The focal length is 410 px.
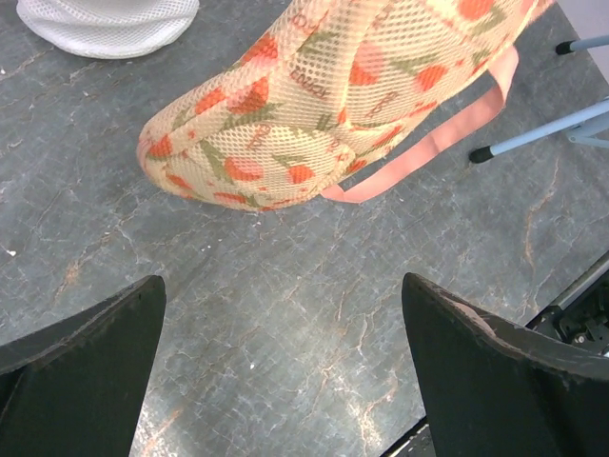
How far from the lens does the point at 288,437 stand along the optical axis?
0.42 metres

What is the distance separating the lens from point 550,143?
0.63m

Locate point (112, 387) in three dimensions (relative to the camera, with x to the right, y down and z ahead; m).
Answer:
(-0.048, 0.040, 0.101)

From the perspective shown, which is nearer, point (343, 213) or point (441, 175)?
point (343, 213)

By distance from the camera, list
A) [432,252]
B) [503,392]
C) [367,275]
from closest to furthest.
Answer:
[503,392]
[367,275]
[432,252]

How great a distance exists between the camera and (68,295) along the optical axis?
381 mm

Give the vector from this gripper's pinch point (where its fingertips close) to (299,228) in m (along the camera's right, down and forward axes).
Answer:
(0.002, -0.020, 0.322)

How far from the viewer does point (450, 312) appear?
10.6cm

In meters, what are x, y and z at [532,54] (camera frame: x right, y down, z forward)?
(0.354, -0.271, 0.653)

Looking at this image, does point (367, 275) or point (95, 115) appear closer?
point (95, 115)

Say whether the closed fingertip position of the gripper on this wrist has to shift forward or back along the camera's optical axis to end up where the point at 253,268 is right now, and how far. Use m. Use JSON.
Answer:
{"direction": "forward", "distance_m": 0.295}

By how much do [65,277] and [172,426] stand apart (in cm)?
17.6

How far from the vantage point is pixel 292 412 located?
1.404 ft

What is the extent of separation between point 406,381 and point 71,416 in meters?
0.45

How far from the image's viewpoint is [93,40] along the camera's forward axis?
0.40 metres

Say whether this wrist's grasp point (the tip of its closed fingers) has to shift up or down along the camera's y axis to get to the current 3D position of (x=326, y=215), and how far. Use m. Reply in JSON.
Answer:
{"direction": "up", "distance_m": 0.034}

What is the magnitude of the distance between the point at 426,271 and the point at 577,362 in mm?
453

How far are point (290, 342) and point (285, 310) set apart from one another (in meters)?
0.03

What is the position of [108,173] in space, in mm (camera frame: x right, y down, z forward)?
(-203, -56, 414)

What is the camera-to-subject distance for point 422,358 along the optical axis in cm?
12.7

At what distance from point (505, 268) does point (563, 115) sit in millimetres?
279

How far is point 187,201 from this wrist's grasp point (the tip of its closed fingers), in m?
0.31

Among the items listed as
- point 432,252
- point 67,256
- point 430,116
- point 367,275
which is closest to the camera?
point 67,256

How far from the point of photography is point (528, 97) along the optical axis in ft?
2.07

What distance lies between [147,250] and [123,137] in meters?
0.12

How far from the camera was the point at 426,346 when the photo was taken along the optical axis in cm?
12.3
